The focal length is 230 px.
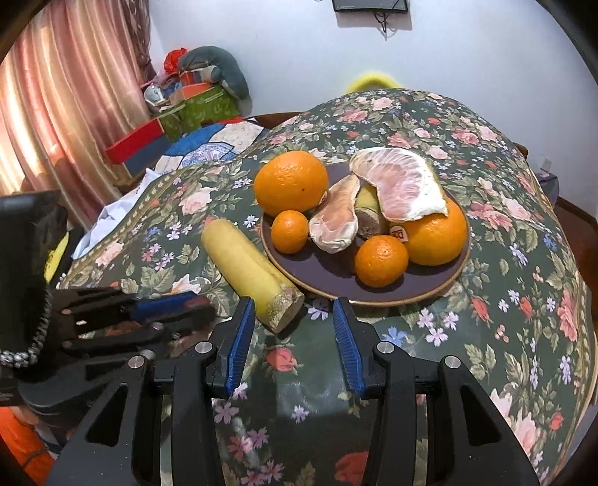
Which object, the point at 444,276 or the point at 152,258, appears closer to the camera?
the point at 444,276

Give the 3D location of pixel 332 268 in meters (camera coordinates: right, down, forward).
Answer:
(0.031, 0.016, 0.176)

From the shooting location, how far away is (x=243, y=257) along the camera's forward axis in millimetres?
166

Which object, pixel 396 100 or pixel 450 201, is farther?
pixel 396 100

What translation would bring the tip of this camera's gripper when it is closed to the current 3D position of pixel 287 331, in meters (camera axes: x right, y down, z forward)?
(-0.005, 0.022, 0.024)

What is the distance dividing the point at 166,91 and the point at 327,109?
4.994ft

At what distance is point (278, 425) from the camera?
104mm

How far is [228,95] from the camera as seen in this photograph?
1359 millimetres

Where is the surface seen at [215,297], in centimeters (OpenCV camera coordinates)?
(-6.4, 4.0, 18.1)

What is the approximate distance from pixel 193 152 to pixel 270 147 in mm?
545

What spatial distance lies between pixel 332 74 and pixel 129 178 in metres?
1.247

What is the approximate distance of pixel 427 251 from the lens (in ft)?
0.448

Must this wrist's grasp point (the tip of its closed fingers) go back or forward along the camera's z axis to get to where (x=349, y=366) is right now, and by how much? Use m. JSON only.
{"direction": "back", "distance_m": 0.050}

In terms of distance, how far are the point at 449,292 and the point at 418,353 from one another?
0.179ft

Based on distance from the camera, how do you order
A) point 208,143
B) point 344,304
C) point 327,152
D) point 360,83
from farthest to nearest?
point 360,83
point 208,143
point 327,152
point 344,304

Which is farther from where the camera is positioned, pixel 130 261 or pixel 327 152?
pixel 327 152

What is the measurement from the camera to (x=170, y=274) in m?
0.197

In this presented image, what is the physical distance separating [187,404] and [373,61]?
147.8cm

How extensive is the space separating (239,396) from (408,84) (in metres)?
1.473

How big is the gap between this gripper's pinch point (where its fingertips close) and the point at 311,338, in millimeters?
31

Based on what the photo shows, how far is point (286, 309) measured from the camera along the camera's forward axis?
5.33 inches

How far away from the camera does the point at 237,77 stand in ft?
4.037

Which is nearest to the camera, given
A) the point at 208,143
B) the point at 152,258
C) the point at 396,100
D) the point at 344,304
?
the point at 344,304

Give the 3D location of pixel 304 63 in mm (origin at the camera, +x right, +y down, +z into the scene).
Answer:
(76, -1130, 1083)

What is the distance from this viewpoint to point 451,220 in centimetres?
12.8

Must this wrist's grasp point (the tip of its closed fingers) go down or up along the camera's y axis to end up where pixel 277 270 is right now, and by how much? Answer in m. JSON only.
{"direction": "up", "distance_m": 0.021}

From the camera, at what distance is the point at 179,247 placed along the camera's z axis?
0.724ft
